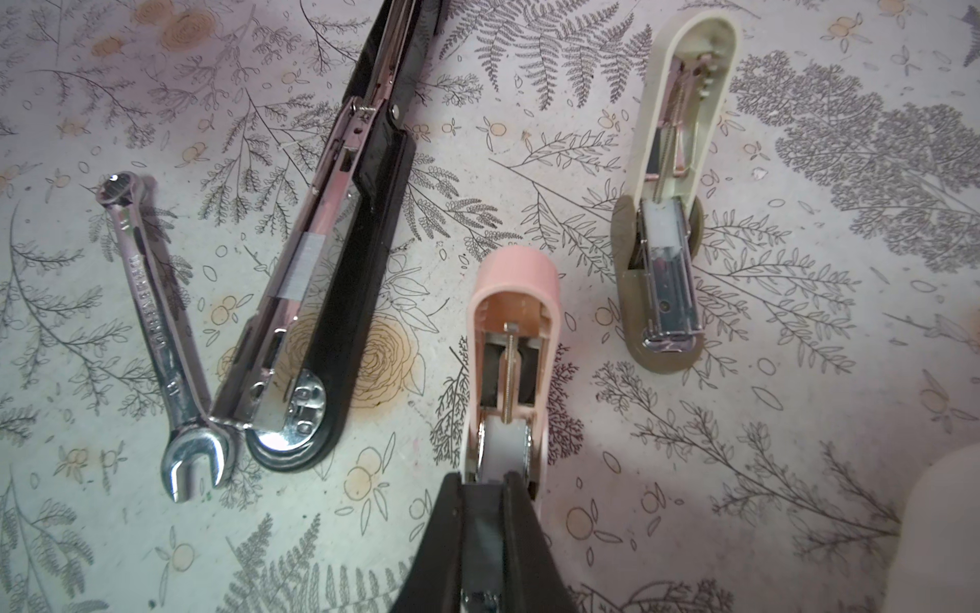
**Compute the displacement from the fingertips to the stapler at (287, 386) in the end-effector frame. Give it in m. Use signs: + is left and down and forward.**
[0.065, -0.010, 0.030]

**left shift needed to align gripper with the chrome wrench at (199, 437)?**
yes

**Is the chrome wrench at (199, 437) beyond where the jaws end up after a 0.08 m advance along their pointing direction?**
no

